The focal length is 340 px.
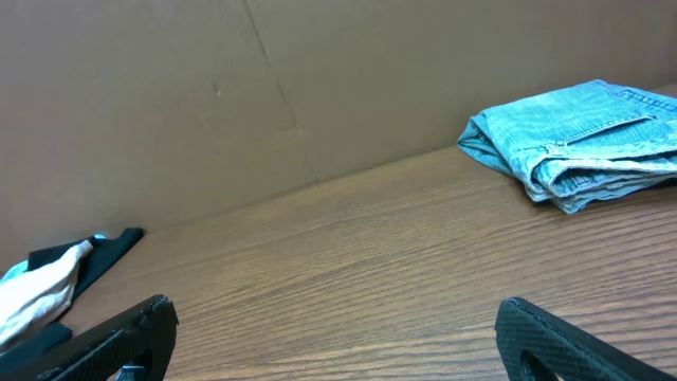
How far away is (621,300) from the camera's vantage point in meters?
0.260

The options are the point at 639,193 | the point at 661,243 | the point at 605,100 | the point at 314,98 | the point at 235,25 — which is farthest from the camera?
the point at 314,98

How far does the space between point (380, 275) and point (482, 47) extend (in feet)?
1.277

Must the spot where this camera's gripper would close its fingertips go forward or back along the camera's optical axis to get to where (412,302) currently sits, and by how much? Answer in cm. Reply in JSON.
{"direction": "forward", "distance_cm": 23.3}

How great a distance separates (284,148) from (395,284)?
35.0cm

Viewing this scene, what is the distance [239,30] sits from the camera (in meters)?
0.518

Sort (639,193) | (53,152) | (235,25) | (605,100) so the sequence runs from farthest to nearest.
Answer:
(53,152) → (235,25) → (605,100) → (639,193)

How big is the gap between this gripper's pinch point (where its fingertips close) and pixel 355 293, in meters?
0.281

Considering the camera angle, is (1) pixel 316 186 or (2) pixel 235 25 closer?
(2) pixel 235 25

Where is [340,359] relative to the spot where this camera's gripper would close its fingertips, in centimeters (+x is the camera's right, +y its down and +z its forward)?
(0.4, 11.4, 20.5)

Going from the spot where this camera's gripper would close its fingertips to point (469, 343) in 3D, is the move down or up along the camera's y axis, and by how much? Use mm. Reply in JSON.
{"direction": "down", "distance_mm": 88}

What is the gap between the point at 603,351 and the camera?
0.063 m

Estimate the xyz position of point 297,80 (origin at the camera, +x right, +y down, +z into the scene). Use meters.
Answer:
(-0.061, -0.175, 0.556)

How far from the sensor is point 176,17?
0.511 m

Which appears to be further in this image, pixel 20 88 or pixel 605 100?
pixel 20 88

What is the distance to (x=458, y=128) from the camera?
1.935ft

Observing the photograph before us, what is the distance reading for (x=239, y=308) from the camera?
16.11 inches

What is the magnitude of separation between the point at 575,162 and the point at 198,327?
1.460 feet

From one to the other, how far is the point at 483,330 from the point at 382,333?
86 mm

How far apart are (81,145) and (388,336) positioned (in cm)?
64.5

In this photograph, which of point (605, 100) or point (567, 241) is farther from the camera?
point (605, 100)

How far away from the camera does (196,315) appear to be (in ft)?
1.398

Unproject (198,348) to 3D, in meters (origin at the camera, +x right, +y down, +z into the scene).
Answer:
(-0.150, 0.175, 0.373)

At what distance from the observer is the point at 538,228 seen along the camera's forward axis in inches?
14.04

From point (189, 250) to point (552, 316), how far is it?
1.981ft

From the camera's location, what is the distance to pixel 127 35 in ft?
1.725

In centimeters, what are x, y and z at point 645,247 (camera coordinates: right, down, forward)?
(26.7, 5.0, 29.3)
